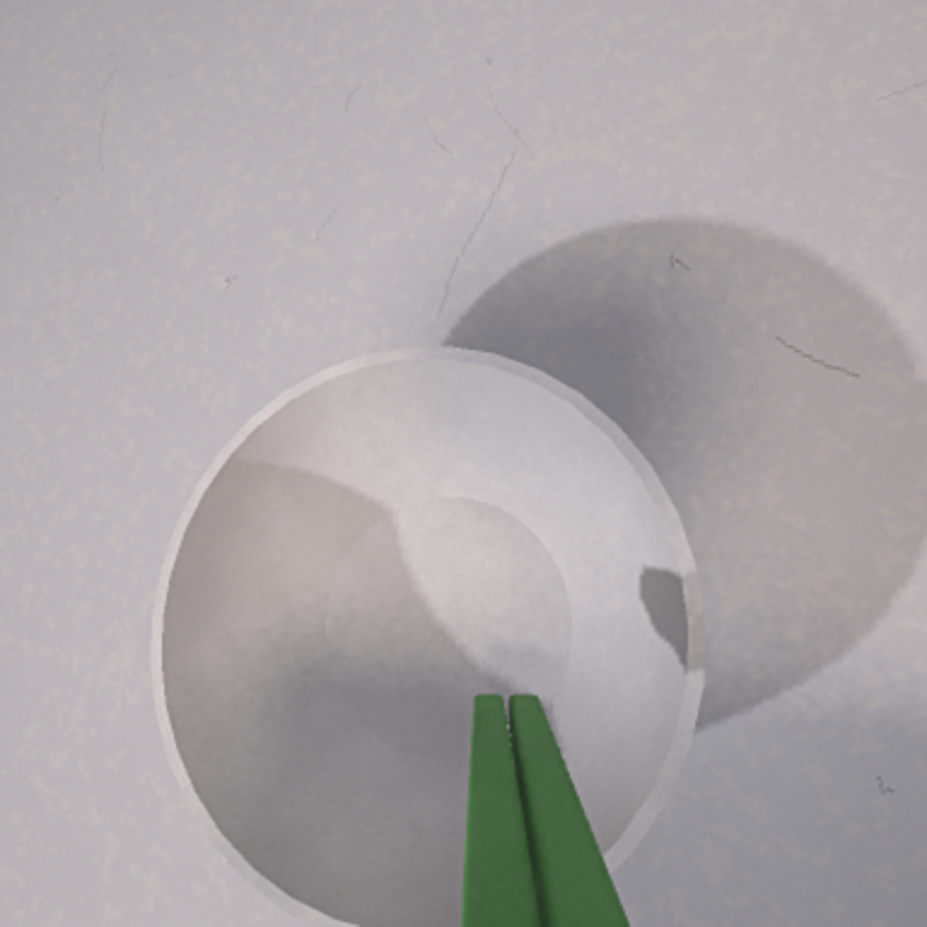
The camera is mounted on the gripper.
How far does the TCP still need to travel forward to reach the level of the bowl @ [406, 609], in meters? 0.049 meters
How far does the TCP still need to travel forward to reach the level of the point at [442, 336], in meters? 0.079 meters
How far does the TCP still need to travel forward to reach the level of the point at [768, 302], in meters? 0.055 meters
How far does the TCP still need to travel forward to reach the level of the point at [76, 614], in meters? 0.082 meters
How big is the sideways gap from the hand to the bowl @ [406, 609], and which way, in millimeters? left 22 millimeters
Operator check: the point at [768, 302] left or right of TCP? right
